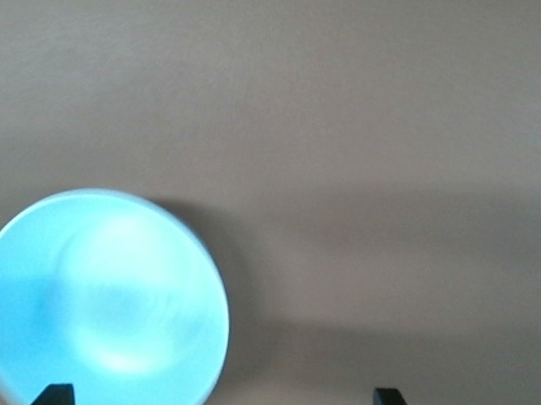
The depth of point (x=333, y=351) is 268 mm.
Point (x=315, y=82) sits 252 mm from the camera.
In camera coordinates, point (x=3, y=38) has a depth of 258 mm.
